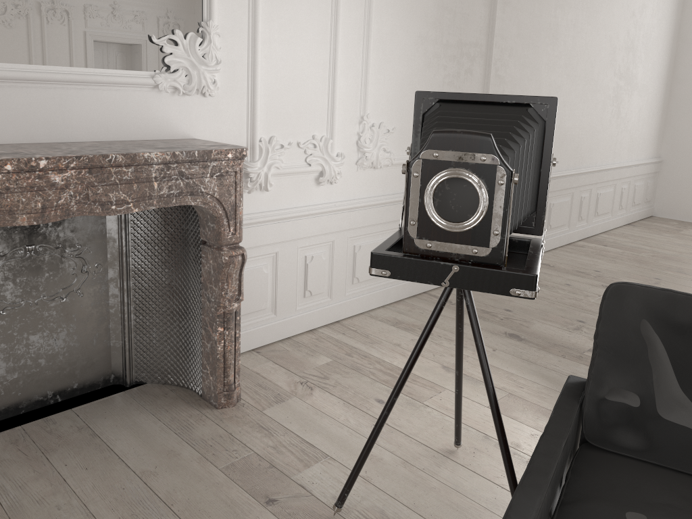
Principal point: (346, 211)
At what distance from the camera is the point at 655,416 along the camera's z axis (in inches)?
68.0

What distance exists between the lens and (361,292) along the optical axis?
4117 mm

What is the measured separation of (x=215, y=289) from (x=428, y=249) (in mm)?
1259

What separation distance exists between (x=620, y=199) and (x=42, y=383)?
6659mm

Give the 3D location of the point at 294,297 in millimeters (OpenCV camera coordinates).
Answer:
(-318, 524, 3670)

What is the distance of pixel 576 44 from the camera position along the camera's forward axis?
5.80 meters

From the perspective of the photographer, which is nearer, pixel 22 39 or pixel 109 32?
pixel 22 39

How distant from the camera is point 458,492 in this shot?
233 centimetres

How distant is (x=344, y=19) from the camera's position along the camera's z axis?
3.59m

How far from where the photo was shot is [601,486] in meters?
1.61

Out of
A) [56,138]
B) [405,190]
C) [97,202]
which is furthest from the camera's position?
[56,138]

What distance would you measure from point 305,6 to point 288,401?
83.8 inches

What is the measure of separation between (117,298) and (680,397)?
2424mm

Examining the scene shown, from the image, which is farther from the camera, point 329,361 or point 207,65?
point 329,361

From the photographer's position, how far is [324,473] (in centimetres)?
240

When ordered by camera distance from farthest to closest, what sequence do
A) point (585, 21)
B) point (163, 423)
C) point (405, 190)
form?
point (585, 21) → point (163, 423) → point (405, 190)

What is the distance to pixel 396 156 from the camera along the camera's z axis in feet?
13.4

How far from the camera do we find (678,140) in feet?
26.2

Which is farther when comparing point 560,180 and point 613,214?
point 613,214

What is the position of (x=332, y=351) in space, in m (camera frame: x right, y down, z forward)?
(-0.08, 0.83, 3.52)

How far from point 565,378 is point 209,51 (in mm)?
2583

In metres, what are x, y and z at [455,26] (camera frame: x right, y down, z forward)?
(0.80, -1.36, 4.37)

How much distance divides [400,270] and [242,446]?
1234mm
